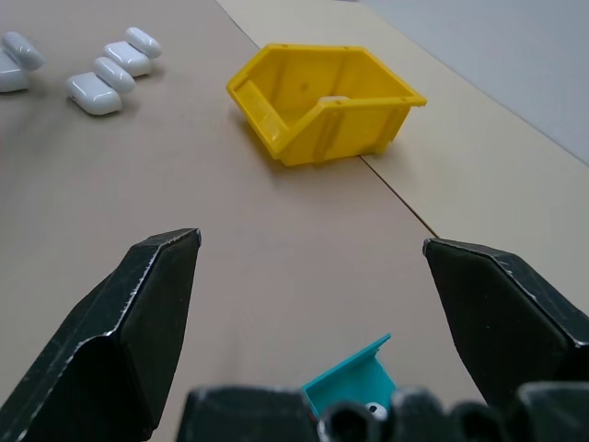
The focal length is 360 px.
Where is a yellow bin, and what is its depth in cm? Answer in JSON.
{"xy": [322, 110], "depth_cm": 30.1}
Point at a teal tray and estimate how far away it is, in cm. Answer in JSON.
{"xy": [354, 381], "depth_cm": 21.3}
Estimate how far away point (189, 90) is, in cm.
39.0
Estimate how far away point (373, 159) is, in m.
0.39
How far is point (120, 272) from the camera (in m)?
0.07
